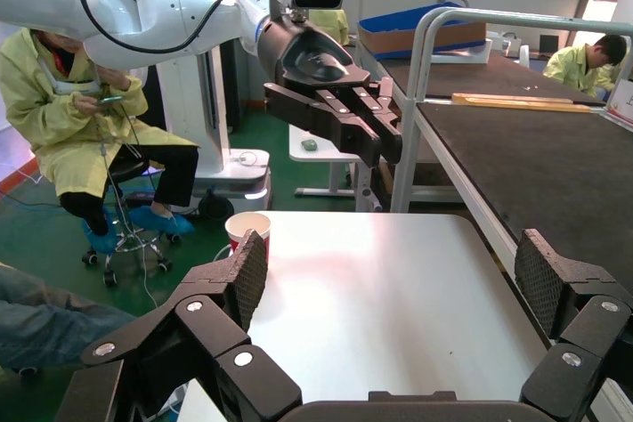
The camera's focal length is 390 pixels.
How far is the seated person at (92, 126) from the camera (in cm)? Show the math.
True size ≈ 53.4 cm
Edge pixels: (41, 171), (142, 84)
Size in pixels = sqrt((142 - 41)^2 + (171 - 84)^2) = 133 px
Distance from the camera = focal length * true size / size in pixels = 390 * 53.4 / 133 = 156.6 cm
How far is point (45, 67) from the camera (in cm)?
139.1
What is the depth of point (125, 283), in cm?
183.7
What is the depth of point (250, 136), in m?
3.47
